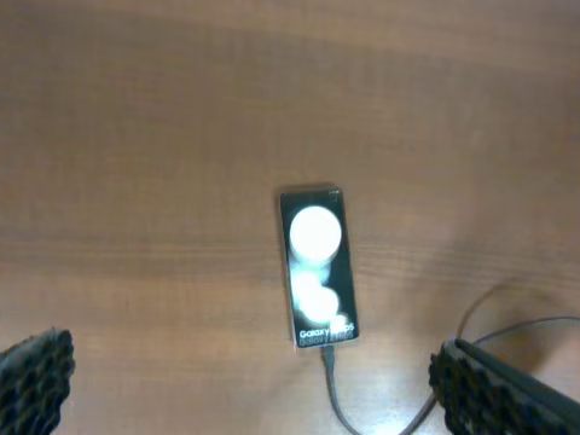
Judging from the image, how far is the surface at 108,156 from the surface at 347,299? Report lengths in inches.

11.3 inches

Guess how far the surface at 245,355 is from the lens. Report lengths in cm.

39.6 centimetres

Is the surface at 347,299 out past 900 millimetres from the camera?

No

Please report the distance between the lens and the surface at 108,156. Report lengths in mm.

380 millimetres

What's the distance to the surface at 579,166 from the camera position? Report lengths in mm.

523 millimetres

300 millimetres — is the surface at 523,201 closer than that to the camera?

No

